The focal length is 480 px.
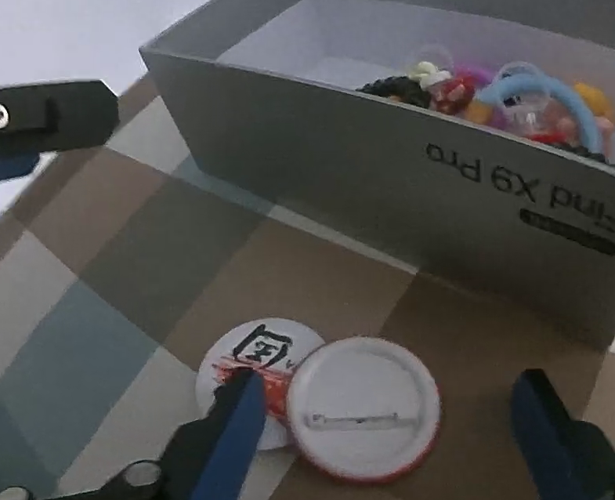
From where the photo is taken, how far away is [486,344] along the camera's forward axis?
0.418 ft

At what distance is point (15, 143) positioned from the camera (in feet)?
0.333

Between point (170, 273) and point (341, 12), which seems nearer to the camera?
point (170, 273)

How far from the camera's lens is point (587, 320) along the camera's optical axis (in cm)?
11.0

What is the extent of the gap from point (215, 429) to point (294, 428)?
0.037 meters

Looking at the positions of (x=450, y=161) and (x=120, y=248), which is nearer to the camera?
(x=450, y=161)

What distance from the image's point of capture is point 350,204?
14.8cm

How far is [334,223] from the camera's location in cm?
16.6

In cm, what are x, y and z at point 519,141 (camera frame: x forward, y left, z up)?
(8.6, -4.1, 2.1)

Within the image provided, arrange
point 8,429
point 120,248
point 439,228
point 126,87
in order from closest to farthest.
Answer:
point 439,228 < point 8,429 < point 120,248 < point 126,87

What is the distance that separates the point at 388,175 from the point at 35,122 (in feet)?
0.302

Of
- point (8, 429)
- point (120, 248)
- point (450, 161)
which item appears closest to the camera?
point (450, 161)

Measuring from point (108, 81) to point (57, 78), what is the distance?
12.8cm

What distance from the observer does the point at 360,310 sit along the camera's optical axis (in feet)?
0.481

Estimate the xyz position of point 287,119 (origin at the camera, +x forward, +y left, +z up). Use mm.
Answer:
(135, 6, 37)

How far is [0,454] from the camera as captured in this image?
14.9 centimetres

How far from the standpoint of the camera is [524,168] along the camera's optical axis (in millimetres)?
90

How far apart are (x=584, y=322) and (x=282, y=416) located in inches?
3.34

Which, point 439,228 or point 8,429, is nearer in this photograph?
point 439,228

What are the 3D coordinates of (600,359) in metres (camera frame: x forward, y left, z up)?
(0.113, -0.080, -0.031)

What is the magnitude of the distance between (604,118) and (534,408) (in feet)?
0.371

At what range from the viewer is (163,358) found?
156 mm

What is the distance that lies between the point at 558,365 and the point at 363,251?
0.239 ft
